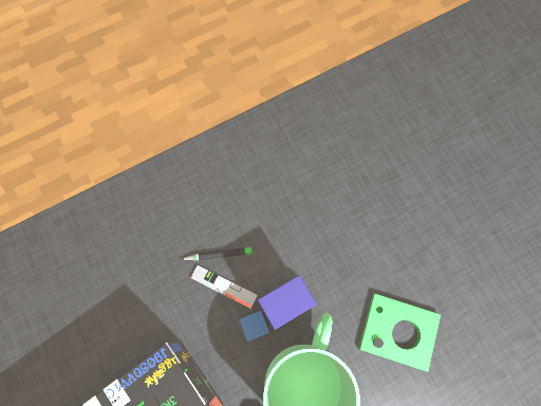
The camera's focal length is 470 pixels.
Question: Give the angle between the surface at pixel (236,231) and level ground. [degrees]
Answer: 0

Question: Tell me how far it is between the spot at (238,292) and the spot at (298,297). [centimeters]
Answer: 10

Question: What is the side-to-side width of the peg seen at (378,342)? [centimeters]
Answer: 1

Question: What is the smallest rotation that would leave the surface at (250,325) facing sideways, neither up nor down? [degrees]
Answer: 90

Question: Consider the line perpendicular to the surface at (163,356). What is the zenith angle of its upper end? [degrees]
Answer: 0

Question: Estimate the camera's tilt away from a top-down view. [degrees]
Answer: 15

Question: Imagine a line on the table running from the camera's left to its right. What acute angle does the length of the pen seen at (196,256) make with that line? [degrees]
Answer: 7

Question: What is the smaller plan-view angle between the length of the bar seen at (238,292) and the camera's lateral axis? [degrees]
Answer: 26

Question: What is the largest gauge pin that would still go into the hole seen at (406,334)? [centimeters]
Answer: 3

